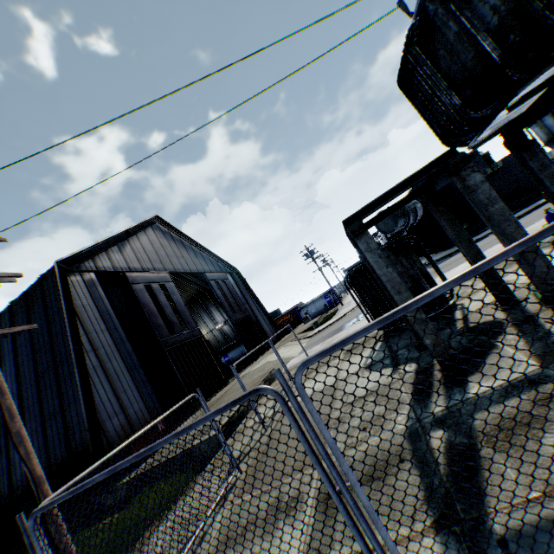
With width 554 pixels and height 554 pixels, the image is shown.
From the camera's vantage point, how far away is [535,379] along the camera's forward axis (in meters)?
3.92

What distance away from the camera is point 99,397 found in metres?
13.2

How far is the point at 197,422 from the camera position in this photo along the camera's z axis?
2551 millimetres

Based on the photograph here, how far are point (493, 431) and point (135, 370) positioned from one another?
16552mm

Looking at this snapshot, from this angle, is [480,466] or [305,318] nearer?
[480,466]

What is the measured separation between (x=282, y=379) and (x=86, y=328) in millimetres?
15987

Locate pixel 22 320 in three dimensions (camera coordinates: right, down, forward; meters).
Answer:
(-13.98, 2.40, 15.19)

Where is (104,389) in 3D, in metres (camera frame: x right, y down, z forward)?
(-8.46, 5.53, 13.57)

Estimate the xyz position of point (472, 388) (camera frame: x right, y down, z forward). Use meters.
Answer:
(3.21, 1.83, 4.55)

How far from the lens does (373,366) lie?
27.0 ft

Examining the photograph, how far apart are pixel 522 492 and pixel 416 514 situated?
1054mm

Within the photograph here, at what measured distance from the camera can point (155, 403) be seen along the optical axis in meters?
15.5

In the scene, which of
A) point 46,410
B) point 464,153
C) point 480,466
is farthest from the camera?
point 46,410

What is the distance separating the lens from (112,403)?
13.5 meters

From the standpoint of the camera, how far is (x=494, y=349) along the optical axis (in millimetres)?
5281

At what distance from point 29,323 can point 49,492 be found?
13083 millimetres

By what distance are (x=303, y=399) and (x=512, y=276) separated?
9.62 meters

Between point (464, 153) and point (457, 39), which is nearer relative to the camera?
point (464, 153)

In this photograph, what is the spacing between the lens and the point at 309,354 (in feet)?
54.2

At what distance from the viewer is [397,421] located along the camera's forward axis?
4867 millimetres

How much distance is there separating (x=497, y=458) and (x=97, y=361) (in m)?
16.1

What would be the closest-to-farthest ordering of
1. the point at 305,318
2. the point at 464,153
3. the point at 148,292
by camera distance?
the point at 464,153 < the point at 148,292 < the point at 305,318

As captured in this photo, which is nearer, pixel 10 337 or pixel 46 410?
pixel 46 410
